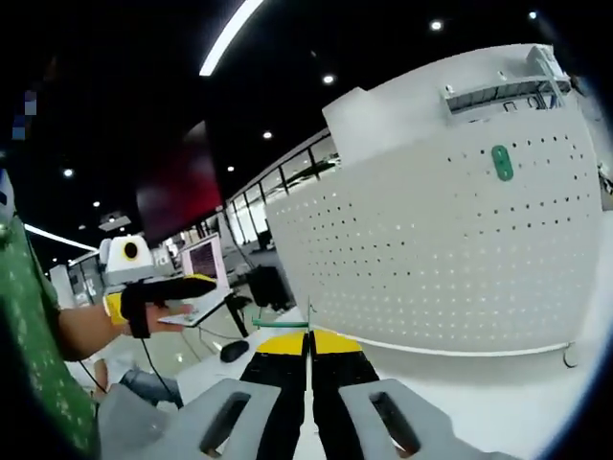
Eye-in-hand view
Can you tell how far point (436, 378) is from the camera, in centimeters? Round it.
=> Seen from the camera, point (436, 378) lies at a depth of 23 centimetres.
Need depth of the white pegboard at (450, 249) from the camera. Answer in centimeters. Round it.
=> In camera coordinates, the white pegboard at (450, 249) has a depth of 24 centimetres.
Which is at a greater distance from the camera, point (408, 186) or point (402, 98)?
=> Seen from the camera, of point (408, 186) and point (402, 98) the further one is point (402, 98).
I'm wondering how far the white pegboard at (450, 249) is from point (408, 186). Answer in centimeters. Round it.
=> The real-world distance between point (408, 186) and the white pegboard at (450, 249) is approximately 11 centimetres.
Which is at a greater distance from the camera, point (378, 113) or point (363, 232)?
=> Looking at point (378, 113) and point (363, 232), the one further back is point (378, 113).
